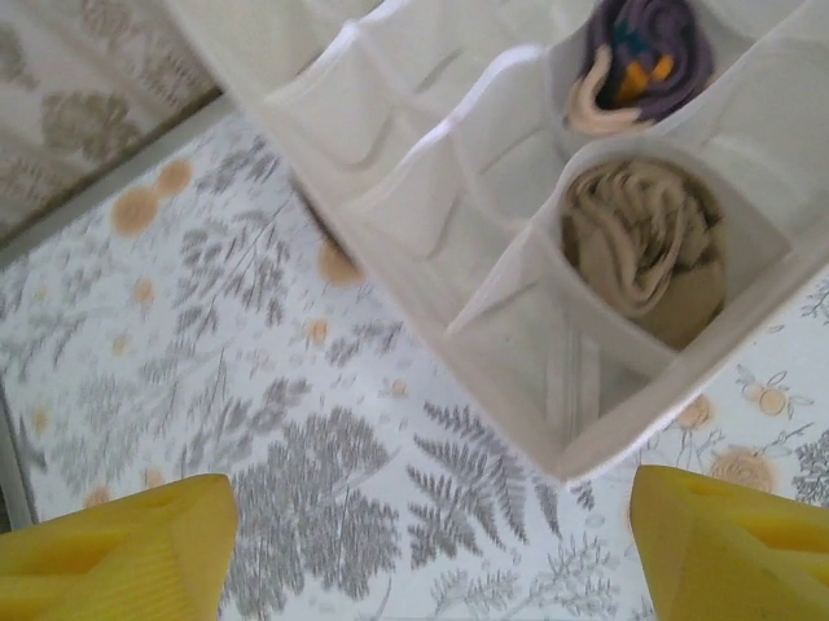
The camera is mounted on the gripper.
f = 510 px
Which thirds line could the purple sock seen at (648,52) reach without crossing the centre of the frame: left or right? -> right
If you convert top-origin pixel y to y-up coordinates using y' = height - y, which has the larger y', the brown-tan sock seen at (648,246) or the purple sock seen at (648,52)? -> the purple sock
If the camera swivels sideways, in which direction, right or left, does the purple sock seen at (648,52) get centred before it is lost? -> right
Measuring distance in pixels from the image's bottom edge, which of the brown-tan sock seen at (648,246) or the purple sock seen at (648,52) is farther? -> the purple sock
